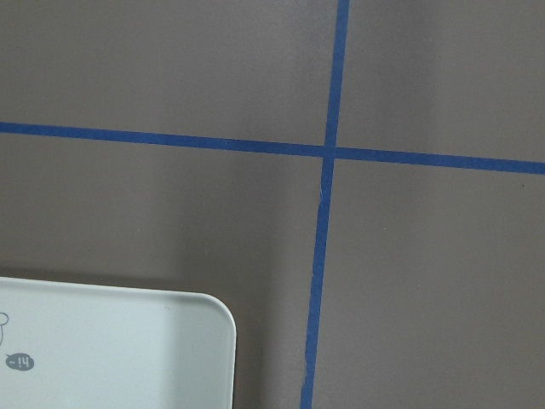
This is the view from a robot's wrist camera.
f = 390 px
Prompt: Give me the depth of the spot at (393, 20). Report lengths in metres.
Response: About 0.346 m

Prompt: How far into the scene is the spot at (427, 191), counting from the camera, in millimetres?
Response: About 341 mm

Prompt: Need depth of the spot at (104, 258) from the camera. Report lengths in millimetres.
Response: About 365 mm

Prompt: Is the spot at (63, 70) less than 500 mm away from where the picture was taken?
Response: Yes

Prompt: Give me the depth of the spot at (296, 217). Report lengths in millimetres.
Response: About 351 mm

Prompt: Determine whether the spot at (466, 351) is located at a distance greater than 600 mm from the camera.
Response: No

